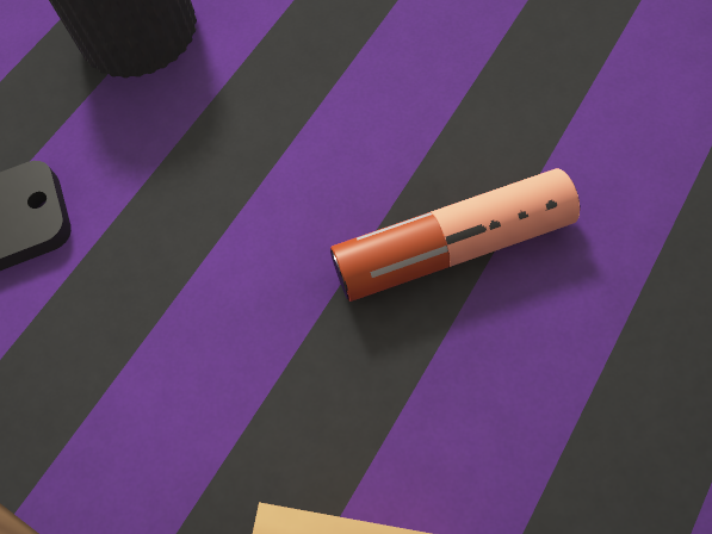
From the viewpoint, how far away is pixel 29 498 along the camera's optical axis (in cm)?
11.1

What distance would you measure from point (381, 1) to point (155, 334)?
3.55 inches

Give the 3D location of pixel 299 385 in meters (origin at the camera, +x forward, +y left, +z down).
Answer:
(0.117, 0.010, 0.021)

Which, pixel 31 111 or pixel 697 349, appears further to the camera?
pixel 31 111

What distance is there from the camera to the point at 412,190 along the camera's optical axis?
0.132 metres

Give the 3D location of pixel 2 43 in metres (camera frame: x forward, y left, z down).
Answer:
(0.157, 0.083, -0.053)

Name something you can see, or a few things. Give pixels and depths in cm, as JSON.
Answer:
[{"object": "cap", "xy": [122, 12], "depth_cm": 13.4}, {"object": "battery", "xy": [456, 234], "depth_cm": 11.6}]

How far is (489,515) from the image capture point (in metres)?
0.106

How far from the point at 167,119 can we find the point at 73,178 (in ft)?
0.076

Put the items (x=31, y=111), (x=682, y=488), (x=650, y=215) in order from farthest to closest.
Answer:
(x=31, y=111), (x=650, y=215), (x=682, y=488)

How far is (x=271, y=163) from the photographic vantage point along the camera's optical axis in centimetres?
13.7

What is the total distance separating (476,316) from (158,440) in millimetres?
60

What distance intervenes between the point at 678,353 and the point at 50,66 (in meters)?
0.144

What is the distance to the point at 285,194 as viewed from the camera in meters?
0.134

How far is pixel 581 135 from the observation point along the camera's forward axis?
5.32 inches

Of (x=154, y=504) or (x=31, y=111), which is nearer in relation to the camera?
(x=154, y=504)

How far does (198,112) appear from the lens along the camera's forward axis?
144 mm

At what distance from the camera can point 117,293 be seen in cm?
12.7
